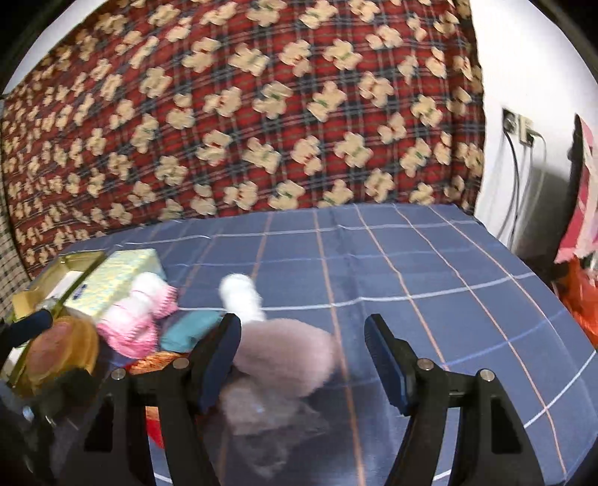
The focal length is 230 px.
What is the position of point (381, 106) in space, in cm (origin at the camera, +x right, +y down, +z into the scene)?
(15.8, -29.9, 36.3)

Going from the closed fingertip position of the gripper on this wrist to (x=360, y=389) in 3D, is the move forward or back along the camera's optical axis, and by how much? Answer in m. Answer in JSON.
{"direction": "forward", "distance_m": 0.019}

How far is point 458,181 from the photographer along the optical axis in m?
0.428

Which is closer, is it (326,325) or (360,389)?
(360,389)

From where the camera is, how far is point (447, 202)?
47.4cm

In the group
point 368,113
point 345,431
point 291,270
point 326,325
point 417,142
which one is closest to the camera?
point 345,431

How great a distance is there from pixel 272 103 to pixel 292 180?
165mm

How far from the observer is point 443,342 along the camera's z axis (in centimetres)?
17.3

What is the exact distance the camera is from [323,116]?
0.384 m

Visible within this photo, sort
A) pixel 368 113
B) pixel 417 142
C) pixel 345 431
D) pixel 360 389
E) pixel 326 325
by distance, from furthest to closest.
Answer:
pixel 417 142
pixel 368 113
pixel 326 325
pixel 360 389
pixel 345 431

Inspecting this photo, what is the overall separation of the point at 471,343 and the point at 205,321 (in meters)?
0.249

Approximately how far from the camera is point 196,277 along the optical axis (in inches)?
11.32

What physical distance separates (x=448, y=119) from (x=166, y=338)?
0.621 metres

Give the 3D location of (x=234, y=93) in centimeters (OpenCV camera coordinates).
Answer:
(-12.6, -30.7, 33.7)

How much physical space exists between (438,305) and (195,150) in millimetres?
483

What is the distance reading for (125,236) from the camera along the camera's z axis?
437 millimetres

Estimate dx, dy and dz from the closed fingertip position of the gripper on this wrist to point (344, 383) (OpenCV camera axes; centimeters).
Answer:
(3.1, 6.0, 2.6)

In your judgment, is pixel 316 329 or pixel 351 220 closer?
pixel 316 329

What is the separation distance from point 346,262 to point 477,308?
178 millimetres

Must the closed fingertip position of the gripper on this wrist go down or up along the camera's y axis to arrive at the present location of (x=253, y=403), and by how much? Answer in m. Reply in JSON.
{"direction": "down", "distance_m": 0.060}

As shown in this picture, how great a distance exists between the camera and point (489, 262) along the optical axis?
0.863 ft

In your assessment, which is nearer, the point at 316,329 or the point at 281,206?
the point at 316,329

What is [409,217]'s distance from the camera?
416mm

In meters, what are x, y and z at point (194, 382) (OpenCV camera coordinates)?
(-0.037, 0.043, 0.065)

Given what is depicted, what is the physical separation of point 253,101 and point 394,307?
16.28 inches

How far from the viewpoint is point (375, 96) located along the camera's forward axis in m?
0.353

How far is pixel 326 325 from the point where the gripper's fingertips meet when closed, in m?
0.087
